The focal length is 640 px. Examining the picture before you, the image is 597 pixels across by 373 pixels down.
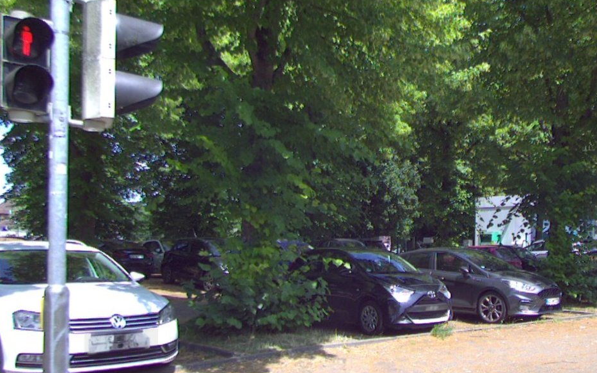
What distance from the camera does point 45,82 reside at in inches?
160

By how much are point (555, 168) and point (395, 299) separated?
6.35 m

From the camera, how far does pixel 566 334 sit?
383 inches

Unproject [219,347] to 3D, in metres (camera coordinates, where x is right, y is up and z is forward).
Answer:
(-1.00, -1.96, 7.96)

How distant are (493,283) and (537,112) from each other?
13.1 ft

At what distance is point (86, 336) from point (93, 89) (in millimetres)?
2538

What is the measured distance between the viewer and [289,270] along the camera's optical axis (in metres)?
9.33

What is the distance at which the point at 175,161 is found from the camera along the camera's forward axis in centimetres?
792

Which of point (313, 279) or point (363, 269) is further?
point (363, 269)

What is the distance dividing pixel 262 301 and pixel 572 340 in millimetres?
4828

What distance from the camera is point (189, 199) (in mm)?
9383

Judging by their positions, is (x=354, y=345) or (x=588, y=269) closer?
(x=354, y=345)

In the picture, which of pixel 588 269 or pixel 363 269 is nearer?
pixel 363 269

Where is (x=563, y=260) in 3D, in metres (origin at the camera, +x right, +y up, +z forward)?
(6.00, -1.59, 13.96)

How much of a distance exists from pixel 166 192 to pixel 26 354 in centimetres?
370

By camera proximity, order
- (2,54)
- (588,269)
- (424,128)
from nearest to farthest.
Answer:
1. (2,54)
2. (588,269)
3. (424,128)

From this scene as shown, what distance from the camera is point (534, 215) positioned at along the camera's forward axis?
14.4 meters

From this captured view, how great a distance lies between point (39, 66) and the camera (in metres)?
4.07

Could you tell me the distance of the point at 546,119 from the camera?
43.8 feet

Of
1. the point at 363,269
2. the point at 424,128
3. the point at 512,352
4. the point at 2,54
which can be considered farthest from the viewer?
the point at 424,128

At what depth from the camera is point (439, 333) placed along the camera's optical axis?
9.22 m

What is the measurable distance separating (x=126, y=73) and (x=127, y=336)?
270 centimetres

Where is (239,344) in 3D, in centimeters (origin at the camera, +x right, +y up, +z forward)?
(-73, -190, 785)
